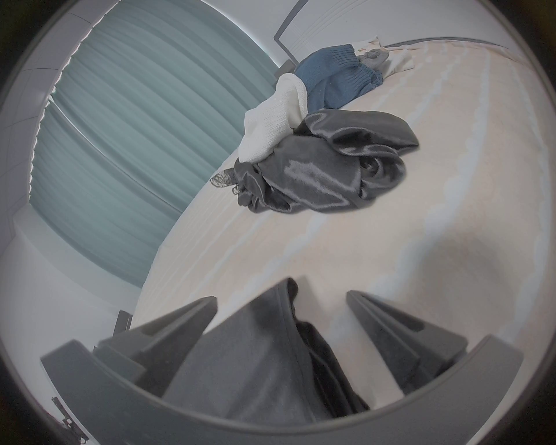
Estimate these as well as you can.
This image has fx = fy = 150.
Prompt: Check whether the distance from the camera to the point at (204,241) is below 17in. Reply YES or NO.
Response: YES.

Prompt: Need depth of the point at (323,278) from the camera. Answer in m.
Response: 0.100

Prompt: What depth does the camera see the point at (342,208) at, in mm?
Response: 114

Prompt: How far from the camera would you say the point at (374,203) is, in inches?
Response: 4.0

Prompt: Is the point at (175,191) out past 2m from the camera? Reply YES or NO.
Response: NO.

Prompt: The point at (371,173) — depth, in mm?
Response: 100

